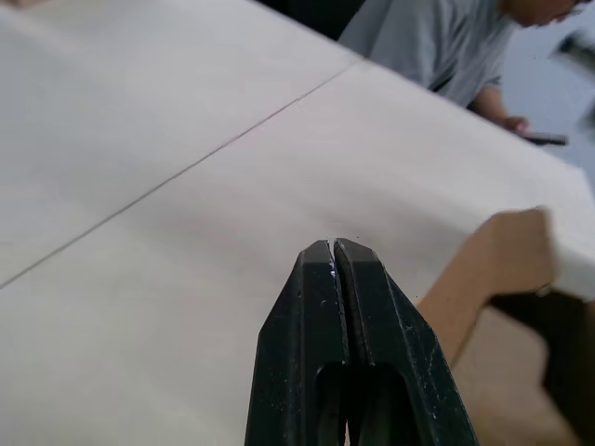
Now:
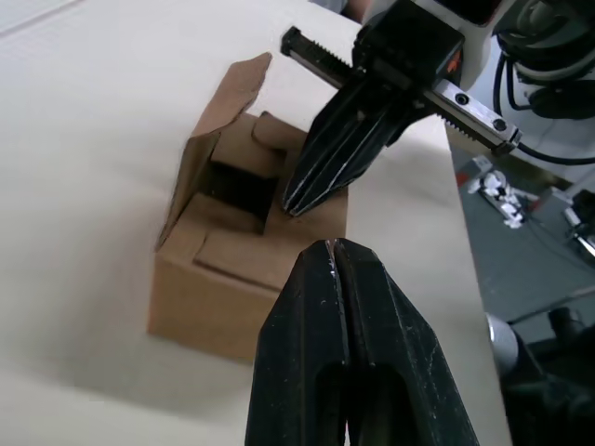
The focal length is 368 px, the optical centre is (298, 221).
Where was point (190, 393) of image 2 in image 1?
out of view
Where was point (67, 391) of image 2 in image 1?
out of view
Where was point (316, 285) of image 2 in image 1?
on the gripper
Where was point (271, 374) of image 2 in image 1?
on the gripper
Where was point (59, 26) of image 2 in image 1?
[283, 120]
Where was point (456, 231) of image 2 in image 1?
out of view
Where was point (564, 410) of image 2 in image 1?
out of view
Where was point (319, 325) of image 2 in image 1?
on the gripper
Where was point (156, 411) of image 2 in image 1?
out of view
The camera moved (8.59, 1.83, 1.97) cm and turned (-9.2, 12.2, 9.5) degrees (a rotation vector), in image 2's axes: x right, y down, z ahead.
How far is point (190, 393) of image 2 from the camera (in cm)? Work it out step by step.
Same point in image 1: out of view, so can't triangulate
Depth by eye ≈ 14.1 cm
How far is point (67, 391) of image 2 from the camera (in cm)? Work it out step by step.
Same point in image 1: out of view, so can't triangulate
Depth by eye ≈ 12.8 cm
